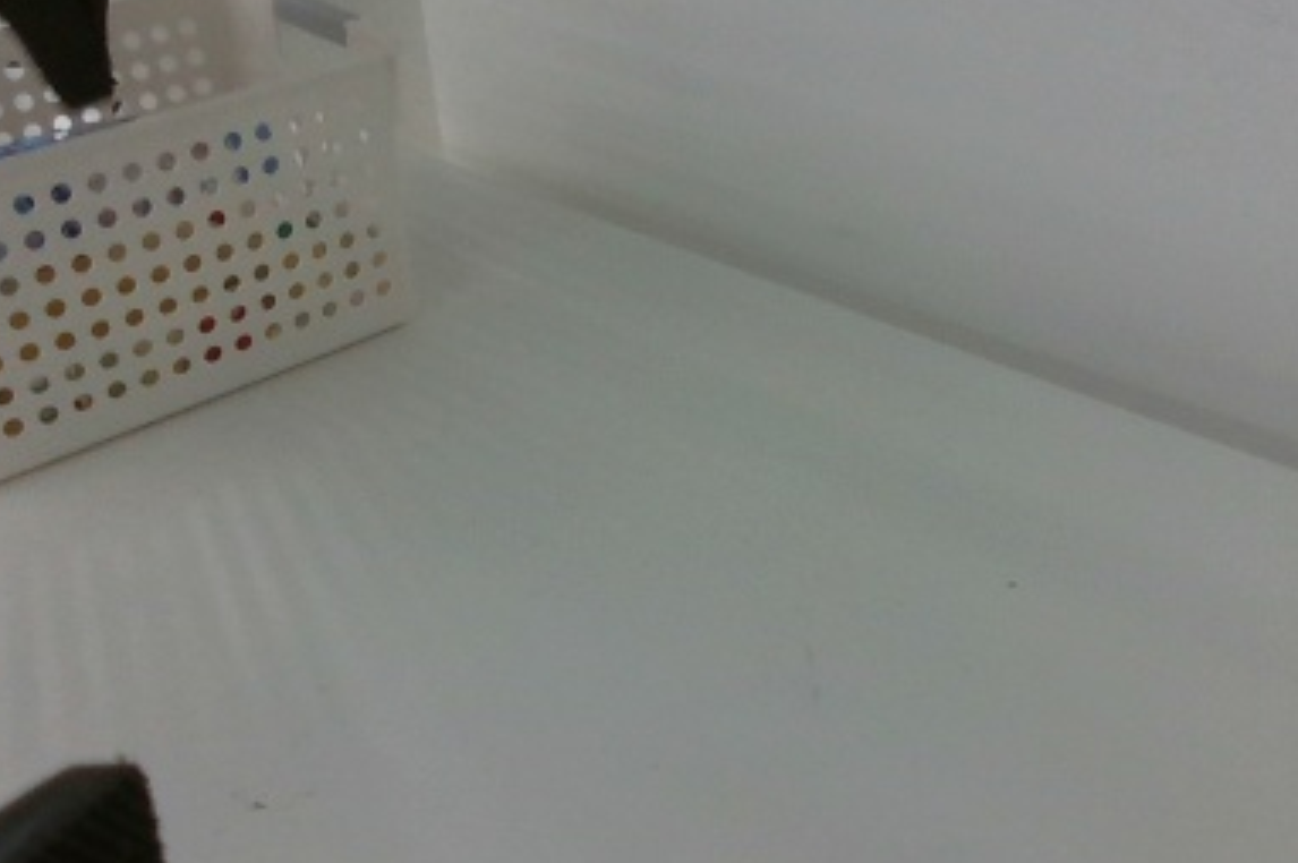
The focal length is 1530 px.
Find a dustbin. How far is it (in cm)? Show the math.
Location: (107, 273)
Opposite edges: (29, 48), (128, 429)
Size in the image = sqrt((128 - 29)^2 + (429 - 48)^2) = 394 px
Physical size ≈ 17.1 cm
Depth = focal length * physical size / size in the image = 1530 * 17.1 / 394 = 66.4 cm
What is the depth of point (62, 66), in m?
0.623
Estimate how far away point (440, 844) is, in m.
0.480
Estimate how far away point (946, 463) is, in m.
0.649
